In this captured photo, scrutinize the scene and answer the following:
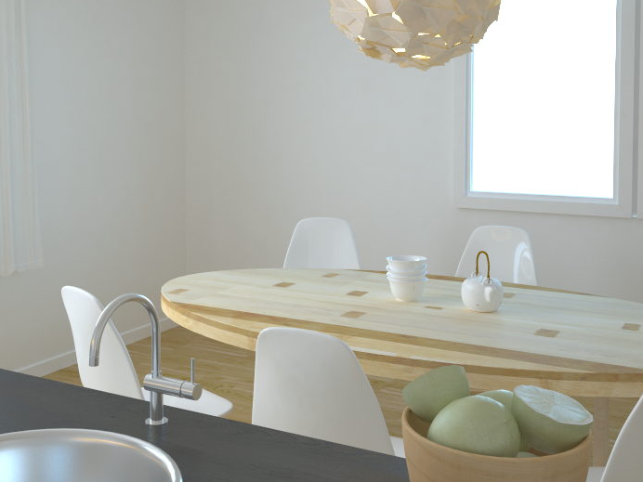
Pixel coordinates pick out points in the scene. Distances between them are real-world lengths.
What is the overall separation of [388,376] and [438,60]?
43.2 inches

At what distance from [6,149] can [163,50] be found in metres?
1.48

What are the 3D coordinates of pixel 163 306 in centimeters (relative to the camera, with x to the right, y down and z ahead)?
(-61, 25, 320)

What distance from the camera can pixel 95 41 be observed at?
15.1 ft

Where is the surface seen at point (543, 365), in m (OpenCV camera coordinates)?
(0.62, 0.34, 2.37)

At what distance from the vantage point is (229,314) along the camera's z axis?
9.53 feet

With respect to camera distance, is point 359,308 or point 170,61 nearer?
point 359,308

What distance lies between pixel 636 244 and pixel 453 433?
144 inches

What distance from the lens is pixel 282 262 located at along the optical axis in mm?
5234

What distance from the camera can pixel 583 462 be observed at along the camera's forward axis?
0.89 meters

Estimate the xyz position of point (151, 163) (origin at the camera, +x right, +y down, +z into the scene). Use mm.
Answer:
(-1077, -487, 5172)

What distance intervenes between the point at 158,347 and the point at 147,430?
123 mm

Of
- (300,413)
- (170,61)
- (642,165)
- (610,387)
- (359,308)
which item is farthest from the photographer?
(170,61)

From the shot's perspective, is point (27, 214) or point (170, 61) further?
point (170, 61)

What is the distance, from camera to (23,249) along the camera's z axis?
4201mm

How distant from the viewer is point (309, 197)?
5.08 meters

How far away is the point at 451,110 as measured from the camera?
4.58 metres

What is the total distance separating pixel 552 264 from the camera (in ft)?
14.6

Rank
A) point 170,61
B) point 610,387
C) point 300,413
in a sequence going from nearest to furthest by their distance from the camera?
point 300,413
point 610,387
point 170,61

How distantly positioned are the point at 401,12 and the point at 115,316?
10.2ft

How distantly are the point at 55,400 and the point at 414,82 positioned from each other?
11.8 ft

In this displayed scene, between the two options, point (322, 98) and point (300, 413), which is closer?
point (300, 413)

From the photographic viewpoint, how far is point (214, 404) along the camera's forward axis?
279 cm
